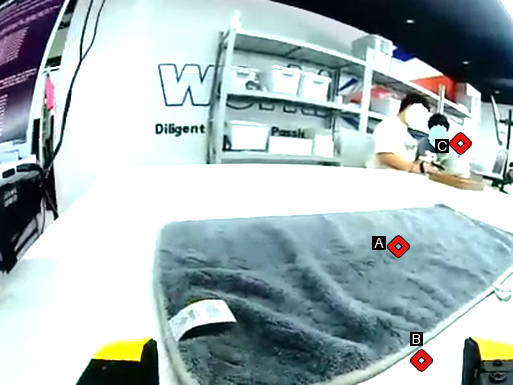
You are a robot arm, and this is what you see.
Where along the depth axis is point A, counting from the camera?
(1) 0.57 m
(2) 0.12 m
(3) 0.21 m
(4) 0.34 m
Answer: 4
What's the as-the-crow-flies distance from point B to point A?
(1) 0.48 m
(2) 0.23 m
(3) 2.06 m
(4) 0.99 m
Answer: 2
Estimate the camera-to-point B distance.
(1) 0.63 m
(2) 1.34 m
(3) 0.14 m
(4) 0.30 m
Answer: 3
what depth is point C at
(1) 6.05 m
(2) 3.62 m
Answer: 2
